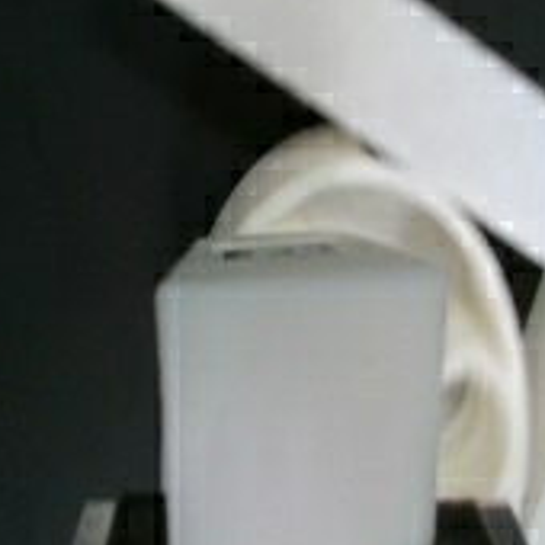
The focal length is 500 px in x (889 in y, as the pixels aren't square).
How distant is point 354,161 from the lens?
0.114 meters

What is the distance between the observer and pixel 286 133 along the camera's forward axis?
0.508 ft

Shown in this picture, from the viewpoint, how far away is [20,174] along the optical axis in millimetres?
156

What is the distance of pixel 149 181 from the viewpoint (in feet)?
0.515

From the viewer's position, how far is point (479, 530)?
0.081 m

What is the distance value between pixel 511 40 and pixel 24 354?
0.162 metres

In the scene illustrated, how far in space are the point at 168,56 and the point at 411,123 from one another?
0.235ft

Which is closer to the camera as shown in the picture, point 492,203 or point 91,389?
point 492,203

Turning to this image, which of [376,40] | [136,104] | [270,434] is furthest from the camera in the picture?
[136,104]

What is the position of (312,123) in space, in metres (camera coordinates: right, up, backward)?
(0.012, 0.026, -0.154)

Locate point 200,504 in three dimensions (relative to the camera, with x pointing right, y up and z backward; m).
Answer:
(-0.010, -0.019, -0.073)

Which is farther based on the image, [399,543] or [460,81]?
[460,81]

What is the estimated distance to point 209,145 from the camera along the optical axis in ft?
0.509

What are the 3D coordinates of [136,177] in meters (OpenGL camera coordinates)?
(-0.042, 0.017, -0.157)

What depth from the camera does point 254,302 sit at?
0.224 ft

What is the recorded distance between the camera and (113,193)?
15.8 centimetres

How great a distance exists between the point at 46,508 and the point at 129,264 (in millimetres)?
61

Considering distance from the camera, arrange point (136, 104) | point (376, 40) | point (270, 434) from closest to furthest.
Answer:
point (270, 434), point (376, 40), point (136, 104)

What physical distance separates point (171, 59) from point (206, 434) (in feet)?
0.312

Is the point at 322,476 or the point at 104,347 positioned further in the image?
the point at 104,347

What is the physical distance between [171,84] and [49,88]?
37 millimetres

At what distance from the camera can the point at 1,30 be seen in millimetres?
148

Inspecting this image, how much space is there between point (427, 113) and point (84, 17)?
0.098 m
